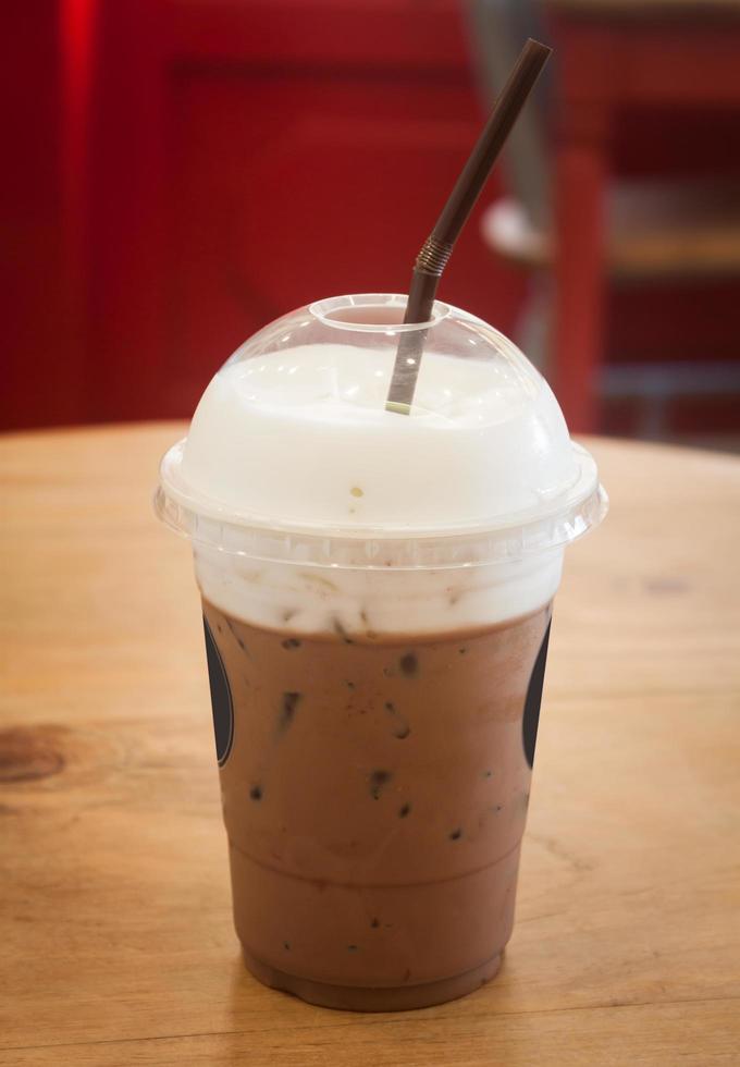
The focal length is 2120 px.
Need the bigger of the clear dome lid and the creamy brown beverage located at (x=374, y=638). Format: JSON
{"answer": "creamy brown beverage"}
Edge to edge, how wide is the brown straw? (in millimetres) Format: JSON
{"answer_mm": 6}
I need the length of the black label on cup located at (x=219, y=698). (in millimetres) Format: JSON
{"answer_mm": 36}
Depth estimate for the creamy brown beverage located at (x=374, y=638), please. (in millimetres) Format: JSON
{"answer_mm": 470}
